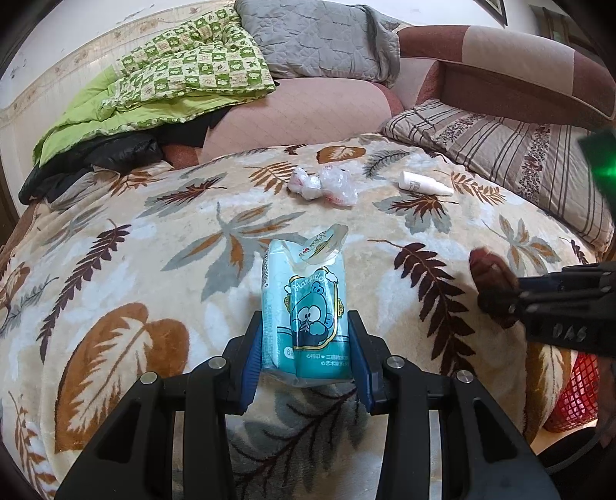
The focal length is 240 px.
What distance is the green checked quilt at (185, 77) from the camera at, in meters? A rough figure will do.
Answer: The green checked quilt at (185, 77) sits about 0.39 meters away.
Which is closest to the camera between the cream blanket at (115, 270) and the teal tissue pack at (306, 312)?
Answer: Looks like the teal tissue pack.
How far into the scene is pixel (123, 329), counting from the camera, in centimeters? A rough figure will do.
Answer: The camera is 14 centimeters from pixel (123, 329).
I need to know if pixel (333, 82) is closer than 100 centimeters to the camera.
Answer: Yes
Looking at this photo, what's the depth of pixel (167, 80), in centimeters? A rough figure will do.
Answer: It's roughly 37 centimeters from the lens.
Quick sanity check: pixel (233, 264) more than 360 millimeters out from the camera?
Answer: No
